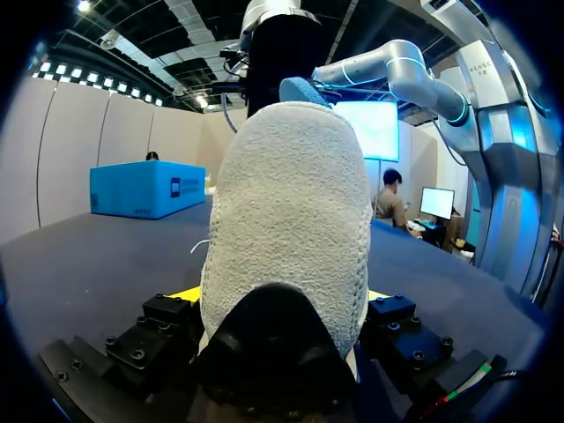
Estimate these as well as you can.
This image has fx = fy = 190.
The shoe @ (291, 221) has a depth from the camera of 0.2 feet.
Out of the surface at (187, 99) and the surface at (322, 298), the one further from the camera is the surface at (187, 99).
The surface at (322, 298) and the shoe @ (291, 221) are 0.1 feet apart.
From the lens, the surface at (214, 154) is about 8.3 feet away.
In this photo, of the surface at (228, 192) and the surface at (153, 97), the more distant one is the surface at (153, 97).
